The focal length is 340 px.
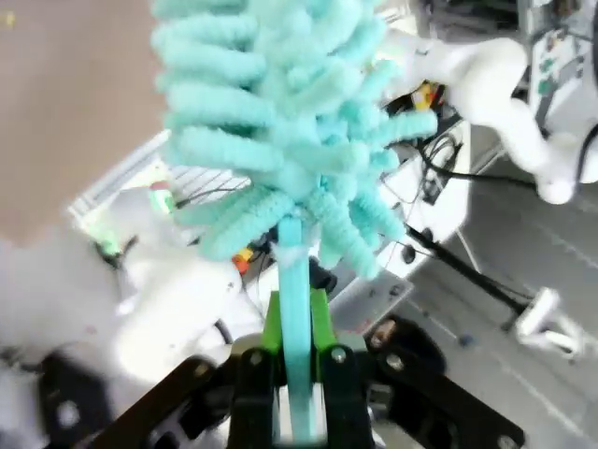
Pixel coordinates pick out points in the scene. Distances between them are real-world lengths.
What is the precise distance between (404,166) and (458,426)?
1.030 meters

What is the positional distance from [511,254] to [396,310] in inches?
45.39

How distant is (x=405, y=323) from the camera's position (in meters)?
1.854

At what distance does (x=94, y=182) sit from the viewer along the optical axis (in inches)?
20.25

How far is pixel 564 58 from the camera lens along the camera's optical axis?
147.8cm

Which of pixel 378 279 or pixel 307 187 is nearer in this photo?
pixel 307 187

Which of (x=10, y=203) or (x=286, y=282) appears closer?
(x=286, y=282)

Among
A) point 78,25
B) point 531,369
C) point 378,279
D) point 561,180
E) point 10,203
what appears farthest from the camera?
point 531,369

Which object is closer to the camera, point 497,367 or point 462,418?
point 462,418

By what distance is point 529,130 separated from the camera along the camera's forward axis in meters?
0.684

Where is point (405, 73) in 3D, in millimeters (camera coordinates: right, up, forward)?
(288, 424, 826)

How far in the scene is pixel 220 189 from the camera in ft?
2.727

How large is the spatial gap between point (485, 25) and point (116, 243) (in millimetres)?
2094

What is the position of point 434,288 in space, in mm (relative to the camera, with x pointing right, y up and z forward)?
(1141, -502, 2708)

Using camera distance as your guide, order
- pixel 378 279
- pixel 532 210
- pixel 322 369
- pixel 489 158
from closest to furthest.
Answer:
1. pixel 322 369
2. pixel 378 279
3. pixel 532 210
4. pixel 489 158

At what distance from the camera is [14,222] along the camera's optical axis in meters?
0.450

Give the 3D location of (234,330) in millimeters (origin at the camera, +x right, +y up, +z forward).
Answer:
(-191, -294, 946)

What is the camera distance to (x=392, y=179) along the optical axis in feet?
3.382

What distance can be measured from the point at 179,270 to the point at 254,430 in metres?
0.436

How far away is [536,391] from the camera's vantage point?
1870mm

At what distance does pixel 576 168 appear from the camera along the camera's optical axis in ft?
2.003

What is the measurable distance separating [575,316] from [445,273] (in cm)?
124.4
